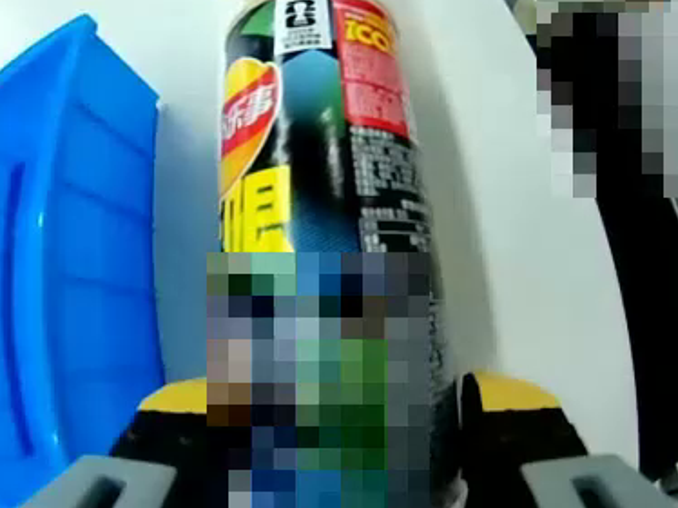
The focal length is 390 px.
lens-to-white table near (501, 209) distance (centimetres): 14.2
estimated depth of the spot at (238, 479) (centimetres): 7.5
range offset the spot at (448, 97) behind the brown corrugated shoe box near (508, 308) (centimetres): not in this picture
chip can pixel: (327, 209)
